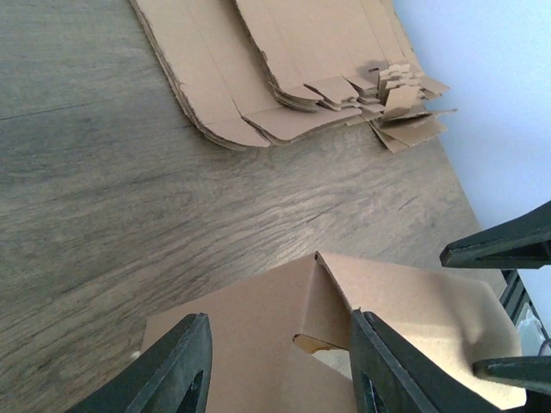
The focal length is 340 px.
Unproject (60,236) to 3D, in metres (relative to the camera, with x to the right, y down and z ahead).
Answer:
(-0.163, 0.020, 0.249)

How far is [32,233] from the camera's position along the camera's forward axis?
0.24 m

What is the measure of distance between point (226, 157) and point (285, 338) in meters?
0.27

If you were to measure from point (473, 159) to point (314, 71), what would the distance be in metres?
0.43

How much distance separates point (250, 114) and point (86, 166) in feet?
0.59

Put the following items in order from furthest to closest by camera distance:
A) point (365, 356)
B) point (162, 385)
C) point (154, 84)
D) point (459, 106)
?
point (459, 106), point (154, 84), point (365, 356), point (162, 385)

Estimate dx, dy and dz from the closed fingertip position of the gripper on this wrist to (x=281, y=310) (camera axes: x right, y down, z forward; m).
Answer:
(0.000, 0.000, 0.022)

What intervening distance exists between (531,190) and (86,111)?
73.8cm

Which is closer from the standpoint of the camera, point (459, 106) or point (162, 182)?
point (162, 182)

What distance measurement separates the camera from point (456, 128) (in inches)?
27.18

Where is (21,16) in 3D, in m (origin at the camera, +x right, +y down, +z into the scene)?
(-0.213, -0.160, 0.277)

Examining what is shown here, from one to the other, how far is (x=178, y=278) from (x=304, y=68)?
31.2 centimetres

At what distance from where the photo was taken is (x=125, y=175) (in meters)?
0.29

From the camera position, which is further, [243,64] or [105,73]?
[243,64]

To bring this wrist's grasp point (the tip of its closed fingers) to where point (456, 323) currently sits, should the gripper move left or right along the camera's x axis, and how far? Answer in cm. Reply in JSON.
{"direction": "right", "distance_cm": 7.3}

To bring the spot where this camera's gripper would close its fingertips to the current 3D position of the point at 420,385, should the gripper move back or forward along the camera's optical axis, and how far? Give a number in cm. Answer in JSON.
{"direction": "back", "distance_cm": 3.8}

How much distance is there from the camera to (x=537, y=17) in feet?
1.82

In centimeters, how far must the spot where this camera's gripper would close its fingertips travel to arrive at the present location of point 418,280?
7.6

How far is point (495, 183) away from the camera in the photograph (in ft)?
2.21

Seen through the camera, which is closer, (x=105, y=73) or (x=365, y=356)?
(x=365, y=356)

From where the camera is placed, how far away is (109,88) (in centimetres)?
30.3

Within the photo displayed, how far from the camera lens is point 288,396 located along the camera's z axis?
0.10 metres

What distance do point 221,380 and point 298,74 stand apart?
389mm

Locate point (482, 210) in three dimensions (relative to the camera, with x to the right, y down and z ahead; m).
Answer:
(0.429, 0.002, 0.705)

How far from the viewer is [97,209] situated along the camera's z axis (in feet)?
0.88

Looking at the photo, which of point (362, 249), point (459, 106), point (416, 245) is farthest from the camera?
point (459, 106)

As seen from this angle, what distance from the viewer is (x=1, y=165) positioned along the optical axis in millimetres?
240
